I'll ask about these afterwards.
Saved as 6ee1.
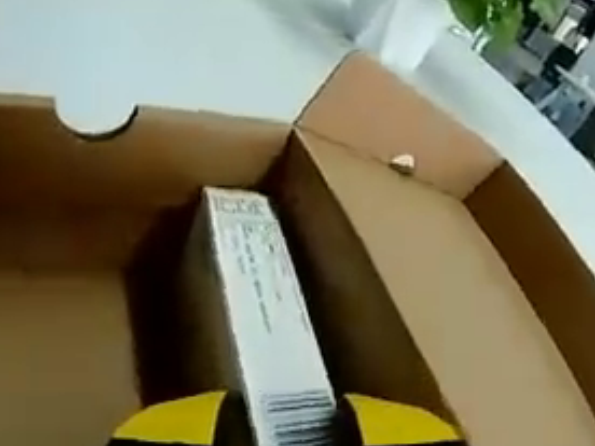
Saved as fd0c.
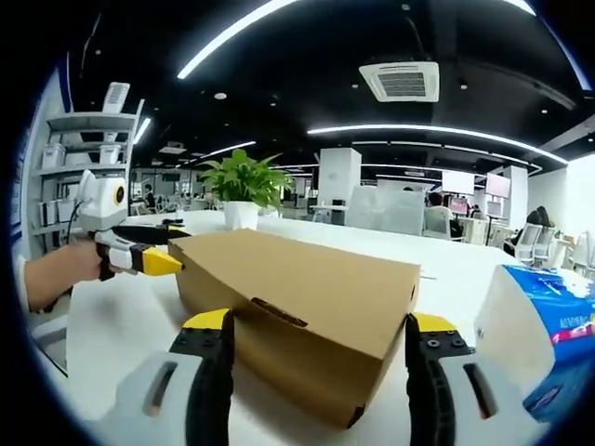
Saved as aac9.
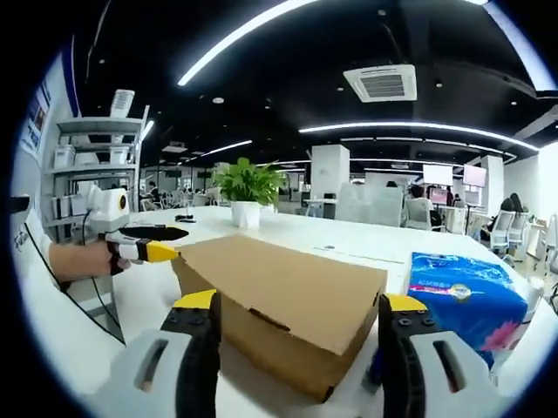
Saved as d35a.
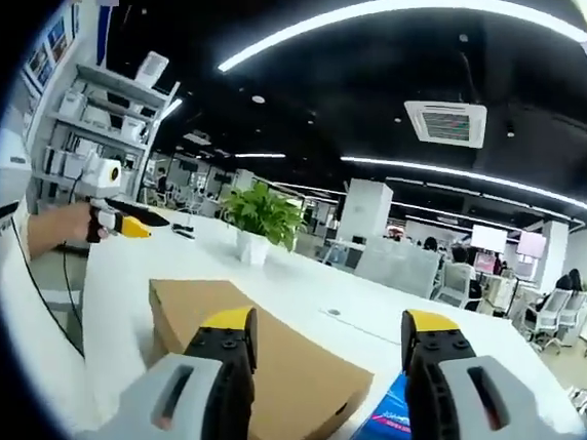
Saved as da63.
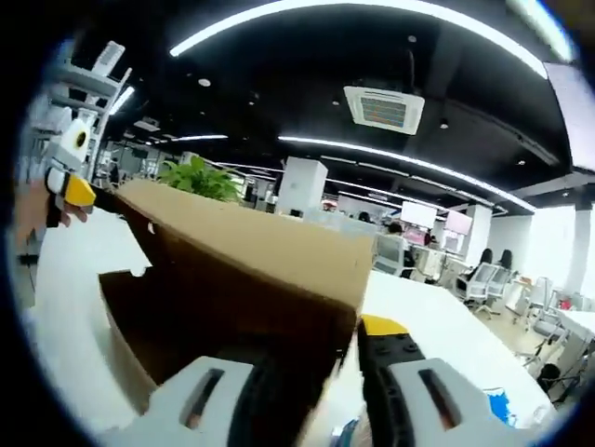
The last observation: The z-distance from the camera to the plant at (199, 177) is six hundred seventeen millimetres.
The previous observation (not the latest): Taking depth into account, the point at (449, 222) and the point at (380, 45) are four thousand seven hundred twenty-nine millimetres apart.
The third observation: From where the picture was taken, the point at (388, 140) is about four thousand five hundred sixty-seven millimetres away.
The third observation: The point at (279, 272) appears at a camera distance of one hundred ninety-five millimetres.
